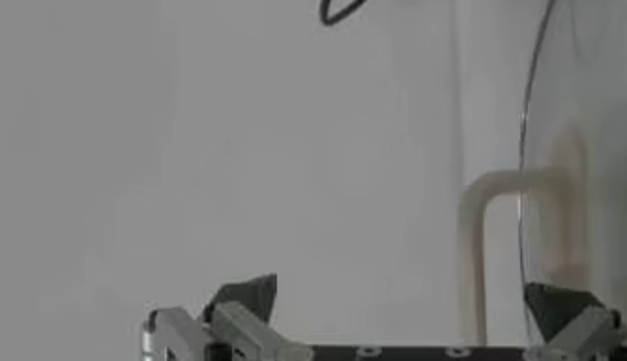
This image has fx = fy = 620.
**Question:** camera to the point at (350, 262) distance pls
**Answer:** Approx. 56.7 centimeters

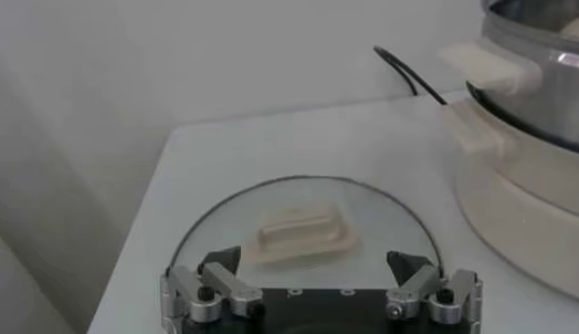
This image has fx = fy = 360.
**Question:** camera to the point at (56, 90) distance pls
**Answer:** Approx. 60.5 centimeters

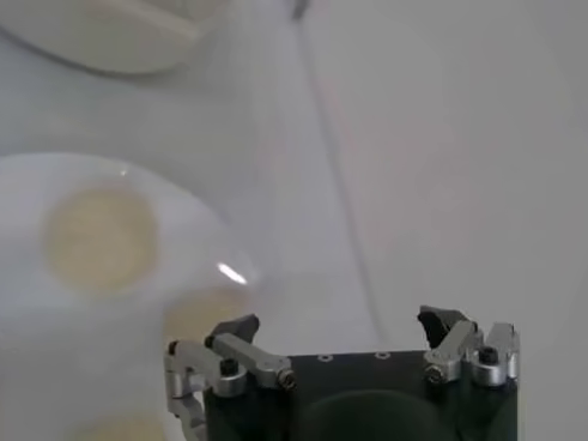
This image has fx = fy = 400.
**Question:** camera to the point at (576, 42) distance pls
**Answer:** Approx. 38.2 centimeters

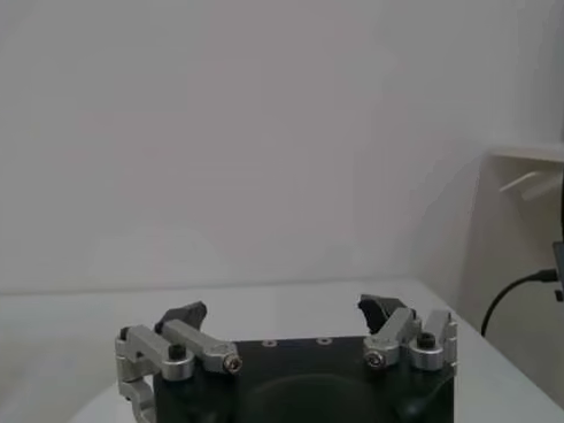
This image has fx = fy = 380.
**Question:** camera to the point at (218, 337) distance pls
**Answer:** Approx. 46.5 centimeters

